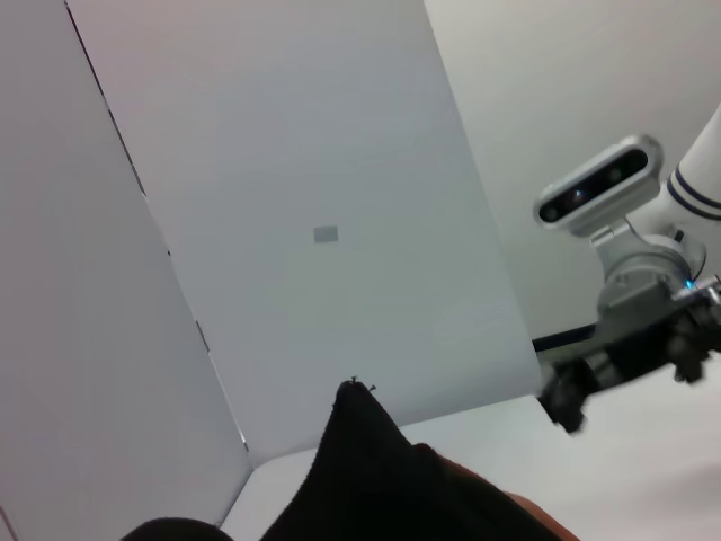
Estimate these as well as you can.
Pixel (673, 384) is less than 1.6 m from camera, true? (yes/no)
yes
Farther one, pixel (569, 463) or pixel (537, 29)?
pixel (537, 29)
Which is nearer to the camera, would you say: pixel (493, 192) or pixel (96, 197)?
pixel (96, 197)
What's the z-distance of pixel (265, 79) from the camera? Roughly is fine.
around 0.86 m
What's the distance to pixel (682, 60) from the camera position? Roughly is fine.
around 2.07 m
So how far is pixel (265, 79) from pixel (537, 29)? Roughly is fine.
around 1.50 m
In three-dimensional space, how far apart are pixel (96, 197) and pixel (682, 60)? Roughly is fine.
around 1.89 m
